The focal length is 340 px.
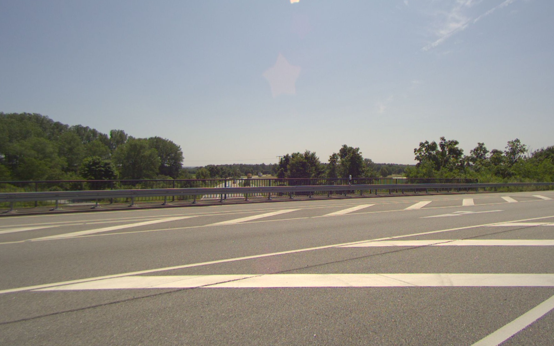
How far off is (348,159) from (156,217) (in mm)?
42970

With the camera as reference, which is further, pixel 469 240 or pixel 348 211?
pixel 348 211

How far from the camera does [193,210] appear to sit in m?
12.3

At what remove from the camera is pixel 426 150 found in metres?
40.4

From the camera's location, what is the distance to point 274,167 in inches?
2476

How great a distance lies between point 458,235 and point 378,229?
1688mm

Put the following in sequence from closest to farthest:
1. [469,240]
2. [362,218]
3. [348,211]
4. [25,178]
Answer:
[469,240] < [362,218] < [348,211] < [25,178]

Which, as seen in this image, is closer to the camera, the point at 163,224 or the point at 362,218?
the point at 163,224

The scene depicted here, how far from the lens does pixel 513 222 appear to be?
8678mm

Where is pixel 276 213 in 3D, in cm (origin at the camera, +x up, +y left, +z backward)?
(-129, 0, -1118)

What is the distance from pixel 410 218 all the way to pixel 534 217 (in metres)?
3.68

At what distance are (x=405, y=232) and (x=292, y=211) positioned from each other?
4896mm

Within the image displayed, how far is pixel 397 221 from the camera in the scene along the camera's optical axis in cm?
928

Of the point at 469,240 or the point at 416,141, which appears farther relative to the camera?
the point at 416,141

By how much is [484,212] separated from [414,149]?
106ft

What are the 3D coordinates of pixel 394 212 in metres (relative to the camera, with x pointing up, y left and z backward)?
(-1.28, -3.94, -11.18)

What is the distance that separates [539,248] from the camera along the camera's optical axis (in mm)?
6093

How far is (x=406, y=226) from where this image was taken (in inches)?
327

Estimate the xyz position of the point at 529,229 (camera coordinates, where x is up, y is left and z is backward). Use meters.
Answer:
(-1.29, -6.01, -7.82)

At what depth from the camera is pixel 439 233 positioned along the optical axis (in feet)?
23.9

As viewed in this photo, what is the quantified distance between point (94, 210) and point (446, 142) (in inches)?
1400

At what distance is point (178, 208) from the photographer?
42.6 ft

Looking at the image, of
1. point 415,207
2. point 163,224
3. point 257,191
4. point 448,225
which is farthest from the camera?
point 257,191
